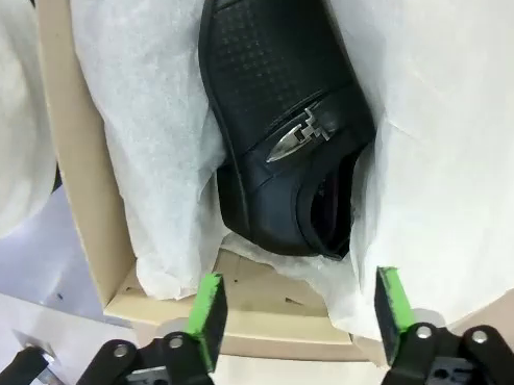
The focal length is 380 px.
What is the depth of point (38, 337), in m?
2.162
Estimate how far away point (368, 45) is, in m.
0.195
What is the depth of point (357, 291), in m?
0.247
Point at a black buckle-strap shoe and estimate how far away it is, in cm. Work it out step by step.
Pixel: (287, 101)
Edge pixels: (209, 96), (353, 75)
Apparent size = sqrt((353 - 209)^2 + (96 - 75)^2) = 146 px
Physical size ≈ 9.2 cm
Distance from the camera = focal length * physical size / apparent size = 380 * 9.2 / 146 = 23.9 cm
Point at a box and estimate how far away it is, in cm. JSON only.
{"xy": [277, 319], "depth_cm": 28.7}
